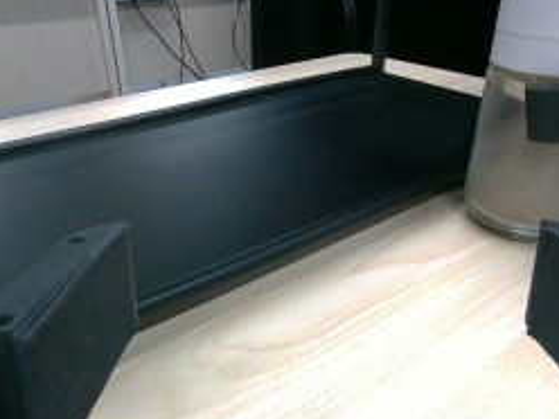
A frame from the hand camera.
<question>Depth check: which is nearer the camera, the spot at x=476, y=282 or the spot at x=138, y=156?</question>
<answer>spot at x=476, y=282</answer>
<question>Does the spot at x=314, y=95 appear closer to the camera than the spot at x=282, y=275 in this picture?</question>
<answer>no</answer>
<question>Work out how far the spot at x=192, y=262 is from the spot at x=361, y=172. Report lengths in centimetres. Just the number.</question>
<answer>16.9</answer>
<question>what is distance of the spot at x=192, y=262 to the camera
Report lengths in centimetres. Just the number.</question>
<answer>27.5</answer>
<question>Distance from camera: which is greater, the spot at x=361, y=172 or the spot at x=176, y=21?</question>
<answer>spot at x=176, y=21</answer>
